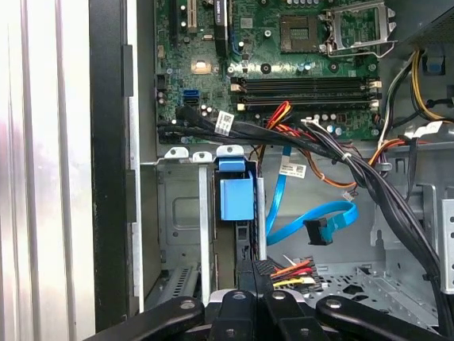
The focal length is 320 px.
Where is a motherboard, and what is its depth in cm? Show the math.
Pixel: (248, 31)
Endpoints: (156, 49), (368, 49)
Apparent size = 368 - 156 = 212 px
Physical size ≈ 22.8 cm
Depth = focal length · physical size / apparent size = 320 · 22.8 / 212 = 34.4 cm
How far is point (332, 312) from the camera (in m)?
0.104
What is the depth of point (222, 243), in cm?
20.6
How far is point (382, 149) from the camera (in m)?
0.322
